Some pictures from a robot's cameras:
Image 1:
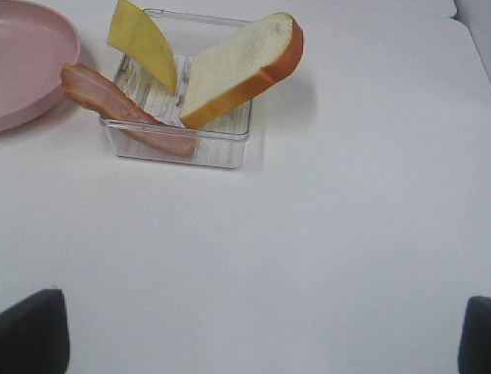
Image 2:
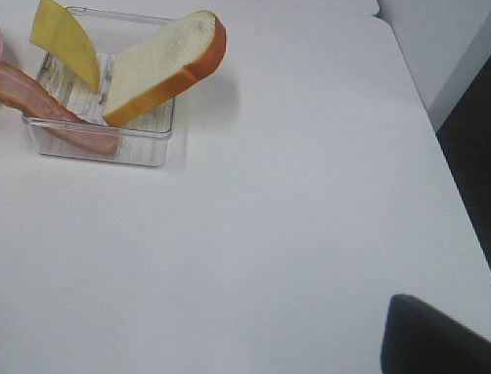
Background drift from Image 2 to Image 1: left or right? right
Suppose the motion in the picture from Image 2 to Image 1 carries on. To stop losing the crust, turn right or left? right
